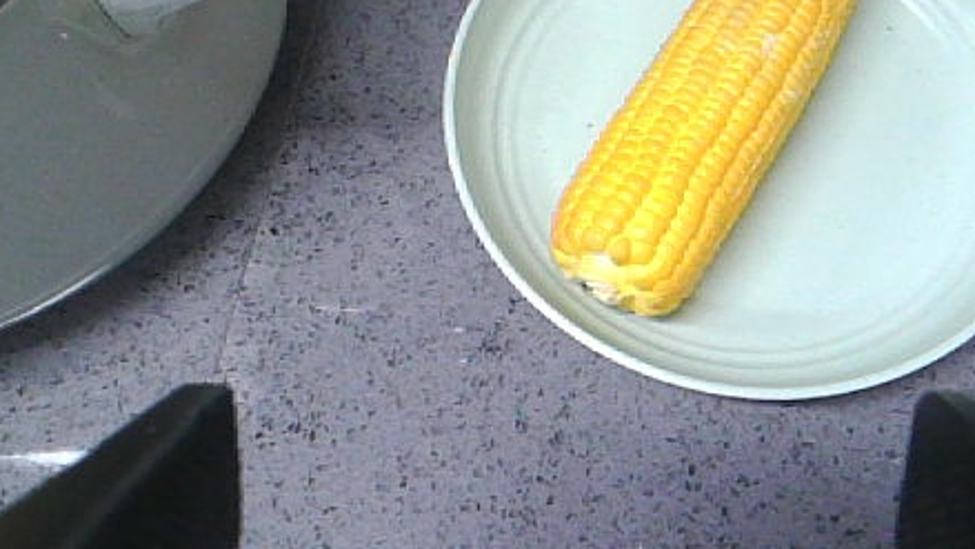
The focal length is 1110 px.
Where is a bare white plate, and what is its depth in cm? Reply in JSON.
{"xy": [905, 212], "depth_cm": 35.2}
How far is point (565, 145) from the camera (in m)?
0.365
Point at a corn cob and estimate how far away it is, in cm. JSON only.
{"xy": [658, 194], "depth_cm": 30.9}
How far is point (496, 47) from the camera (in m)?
0.369
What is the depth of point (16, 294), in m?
0.306
